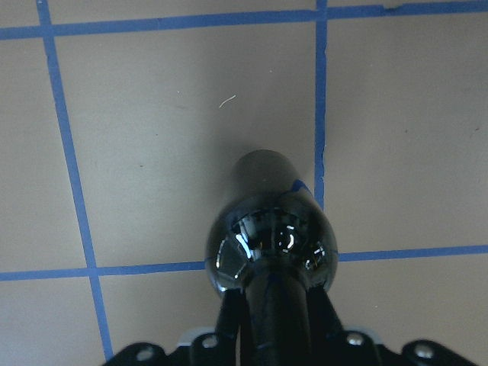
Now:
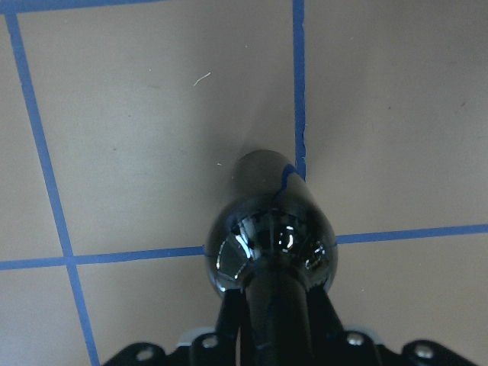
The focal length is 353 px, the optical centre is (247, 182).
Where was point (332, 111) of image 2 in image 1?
[350, 133]
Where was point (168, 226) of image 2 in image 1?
[189, 240]
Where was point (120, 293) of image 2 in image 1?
[139, 305]
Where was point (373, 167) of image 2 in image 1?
[389, 187]
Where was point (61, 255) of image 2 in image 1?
[84, 266]
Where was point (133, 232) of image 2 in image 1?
[155, 246]
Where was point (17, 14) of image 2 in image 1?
[55, 38]
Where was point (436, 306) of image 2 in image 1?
[448, 324]
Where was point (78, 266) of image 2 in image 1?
[100, 277]
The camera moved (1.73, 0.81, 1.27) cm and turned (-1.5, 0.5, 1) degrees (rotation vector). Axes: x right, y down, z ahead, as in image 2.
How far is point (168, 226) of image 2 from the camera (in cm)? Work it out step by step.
In image 1: (189, 240)
Lens distortion: small
Corrected for the turn = (189, 240) rotated by (1.5, -0.5, -1) degrees = (187, 232)
Parallax in x = 187 - 168 = 19 px
Pixels from centre = 187 - 247 = -60 px
Depth = (focal length × move right - pixels from centre × move ahead) / parallax = (353 × 1.73 - (-60) × 1.27) / 19 = (610.69 - (-76.2)) / 19 = 686.89 / 19 = 36.2 cm
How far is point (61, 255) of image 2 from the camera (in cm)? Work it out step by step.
In image 1: (84, 266)
Lens distortion: small
Corrected for the turn = (84, 266) rotated by (1.5, -0.5, -1) degrees = (83, 259)
Parallax in x = 83 - 61 = 22 px
Pixels from centre = 83 - 247 = -164 px
Depth = (focal length × move right - pixels from centre × move ahead) / parallax = (353 × 1.73 - (-164) × 1.27) / 22 = (610.69 - (-208.28)) / 22 = 818.97 / 22 = 37.2 cm
